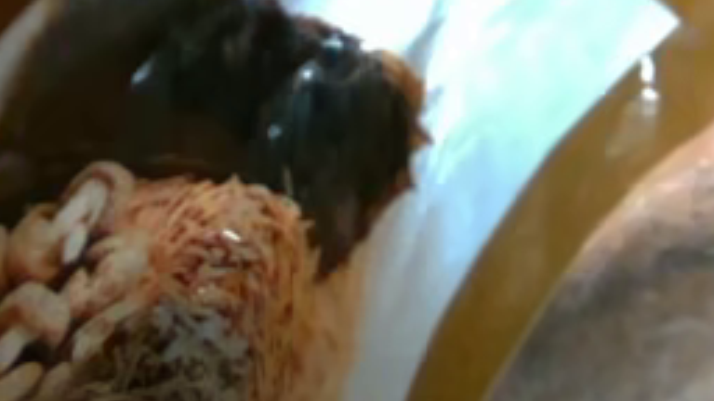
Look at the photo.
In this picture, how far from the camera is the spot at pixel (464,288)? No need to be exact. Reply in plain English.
The depth is 3 inches.
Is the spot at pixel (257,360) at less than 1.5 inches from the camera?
no
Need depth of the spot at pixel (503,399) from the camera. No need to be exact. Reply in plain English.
3 inches or so.
